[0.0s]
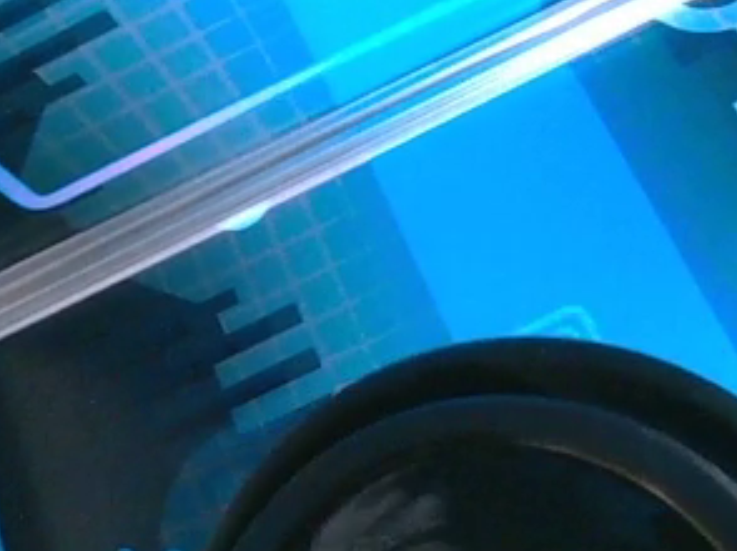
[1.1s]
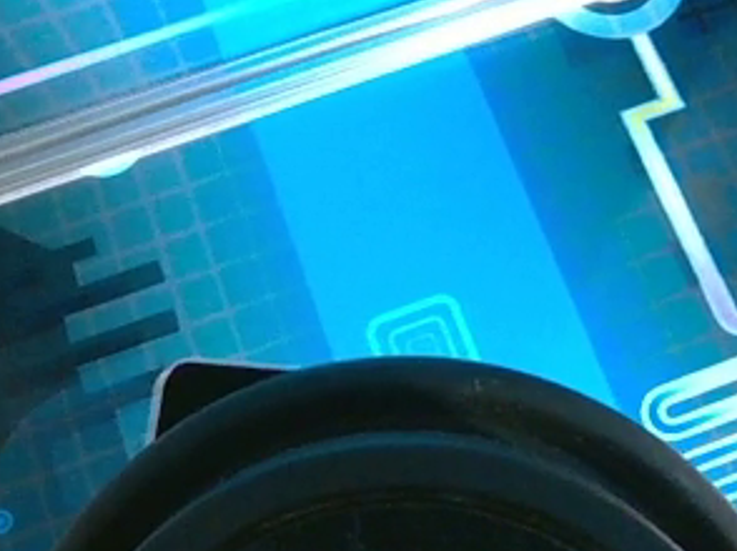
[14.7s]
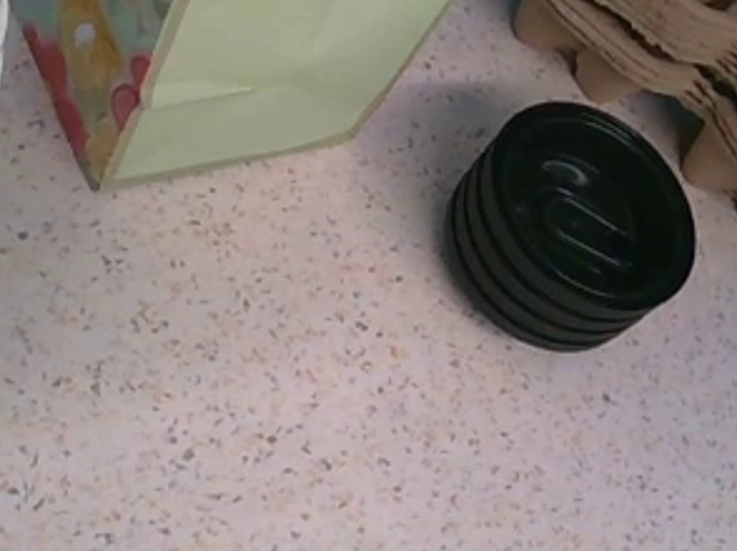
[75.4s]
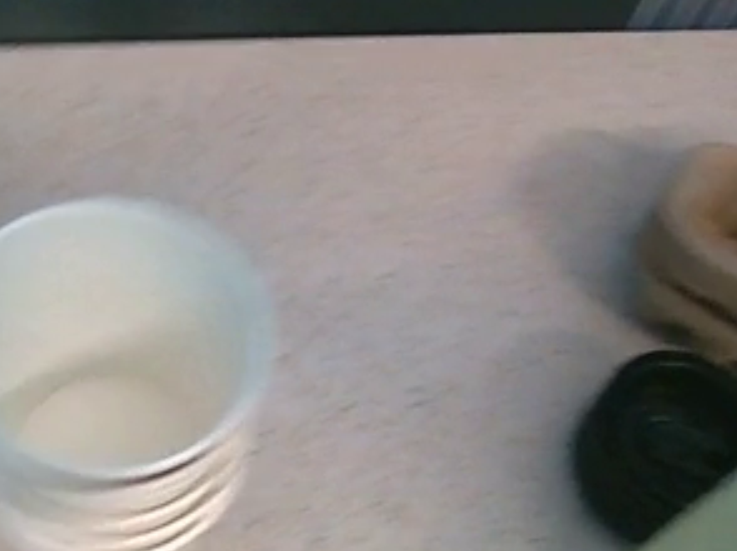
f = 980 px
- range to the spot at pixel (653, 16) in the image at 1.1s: 0.82 m
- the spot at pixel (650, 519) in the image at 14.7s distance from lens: 0.38 m
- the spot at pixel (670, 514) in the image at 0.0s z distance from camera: 0.10 m
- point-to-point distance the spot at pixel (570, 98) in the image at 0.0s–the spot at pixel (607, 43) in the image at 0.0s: 0.06 m
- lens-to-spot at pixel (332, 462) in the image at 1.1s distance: 0.09 m
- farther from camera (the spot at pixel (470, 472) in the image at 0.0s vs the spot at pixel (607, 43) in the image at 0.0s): the spot at pixel (607, 43) in the image at 0.0s
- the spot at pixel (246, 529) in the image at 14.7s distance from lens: 0.31 m
